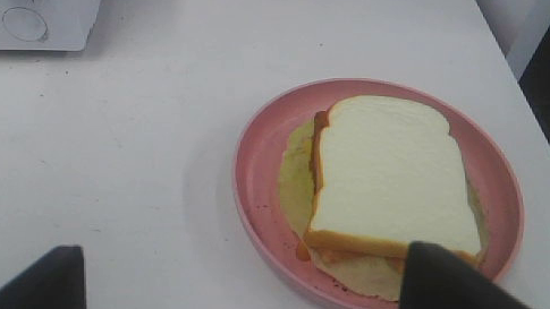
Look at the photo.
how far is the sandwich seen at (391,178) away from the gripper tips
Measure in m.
0.280 metres
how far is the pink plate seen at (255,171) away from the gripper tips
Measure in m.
0.313 metres
